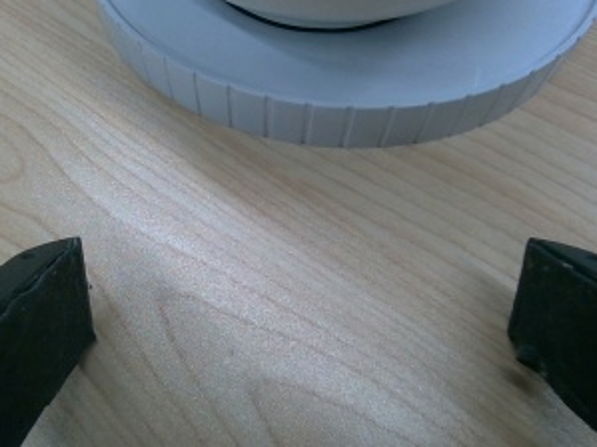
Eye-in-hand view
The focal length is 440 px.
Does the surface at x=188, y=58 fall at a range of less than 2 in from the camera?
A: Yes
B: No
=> B
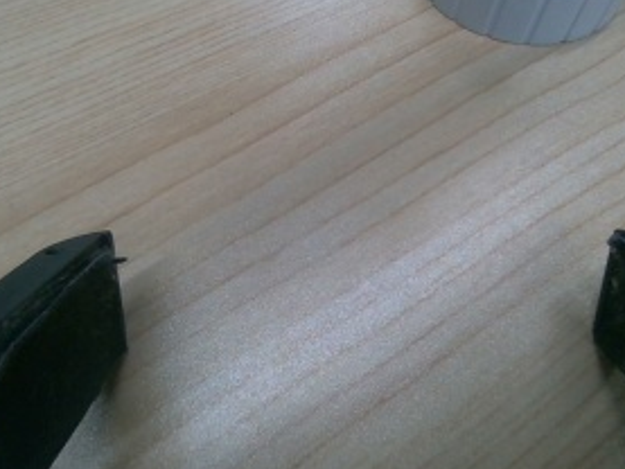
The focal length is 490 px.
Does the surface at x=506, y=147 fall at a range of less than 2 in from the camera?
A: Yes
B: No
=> B
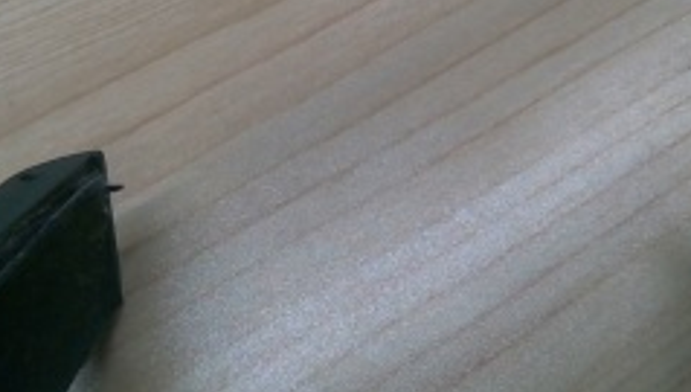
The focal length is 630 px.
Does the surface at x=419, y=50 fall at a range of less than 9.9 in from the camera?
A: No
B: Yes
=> B
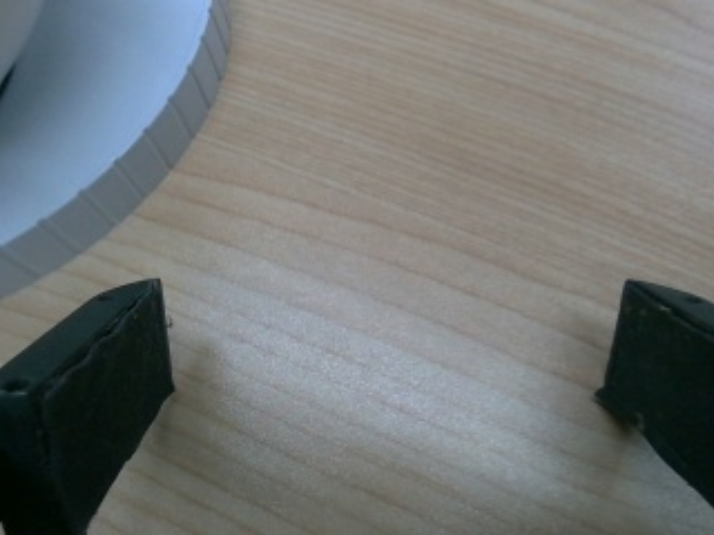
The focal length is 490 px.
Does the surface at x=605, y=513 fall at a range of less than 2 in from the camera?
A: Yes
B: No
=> B
